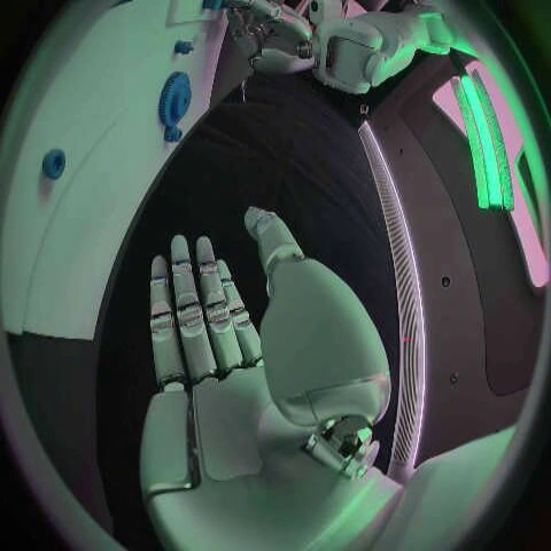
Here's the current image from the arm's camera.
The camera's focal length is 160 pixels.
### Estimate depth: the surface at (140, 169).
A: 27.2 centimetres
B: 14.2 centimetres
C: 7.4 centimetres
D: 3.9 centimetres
B

